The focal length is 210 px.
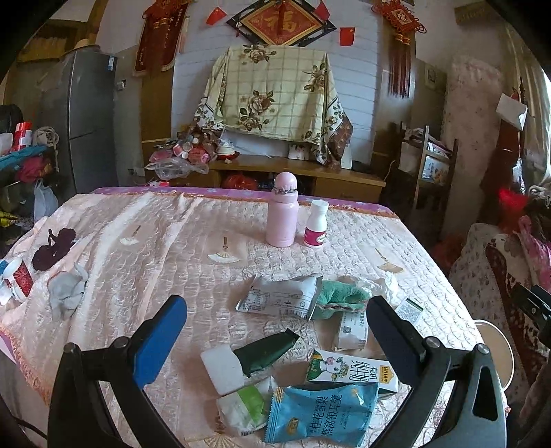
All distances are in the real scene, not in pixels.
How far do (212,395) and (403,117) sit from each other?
2115 mm

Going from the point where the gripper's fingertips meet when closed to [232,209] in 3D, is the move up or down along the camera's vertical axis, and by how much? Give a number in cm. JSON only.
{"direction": "up", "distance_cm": 12.3}

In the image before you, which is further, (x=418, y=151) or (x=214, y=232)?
(x=418, y=151)

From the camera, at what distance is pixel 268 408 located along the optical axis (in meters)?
0.177

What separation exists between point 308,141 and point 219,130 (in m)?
0.668

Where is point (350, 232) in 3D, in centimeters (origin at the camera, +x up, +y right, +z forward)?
(1.2, 21.6, 58.6)

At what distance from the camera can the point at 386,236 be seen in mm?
587

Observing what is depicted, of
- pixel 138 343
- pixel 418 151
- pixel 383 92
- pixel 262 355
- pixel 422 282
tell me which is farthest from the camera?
pixel 383 92

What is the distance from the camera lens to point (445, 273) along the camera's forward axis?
40.94 inches

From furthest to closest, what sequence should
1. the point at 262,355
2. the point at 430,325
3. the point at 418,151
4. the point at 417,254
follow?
the point at 418,151 → the point at 417,254 → the point at 430,325 → the point at 262,355

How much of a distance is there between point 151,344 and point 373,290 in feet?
1.146

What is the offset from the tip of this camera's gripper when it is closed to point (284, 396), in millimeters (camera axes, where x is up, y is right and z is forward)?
(-140, 11, 52)

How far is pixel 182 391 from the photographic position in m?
0.194

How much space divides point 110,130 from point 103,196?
117.0cm

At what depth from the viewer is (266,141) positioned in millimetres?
1619

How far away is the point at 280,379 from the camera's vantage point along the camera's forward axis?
0.751 feet

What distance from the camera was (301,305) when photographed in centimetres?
28.4

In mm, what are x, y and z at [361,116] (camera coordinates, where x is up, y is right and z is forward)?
(1009, 728, 1465)

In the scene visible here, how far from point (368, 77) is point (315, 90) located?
21.70 inches

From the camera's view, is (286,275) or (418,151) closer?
(286,275)

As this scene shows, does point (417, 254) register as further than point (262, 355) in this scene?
Yes

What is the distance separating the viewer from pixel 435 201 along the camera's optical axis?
1303 millimetres

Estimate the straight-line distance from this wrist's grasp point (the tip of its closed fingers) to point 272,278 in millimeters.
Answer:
273

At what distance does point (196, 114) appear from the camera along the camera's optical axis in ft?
4.241

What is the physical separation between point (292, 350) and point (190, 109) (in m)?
1.864

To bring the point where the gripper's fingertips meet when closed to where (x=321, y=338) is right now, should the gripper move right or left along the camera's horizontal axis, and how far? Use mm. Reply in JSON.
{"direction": "right", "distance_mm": 70}

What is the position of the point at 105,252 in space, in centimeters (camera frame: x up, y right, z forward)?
(-3.9, -42.2, 40.0)
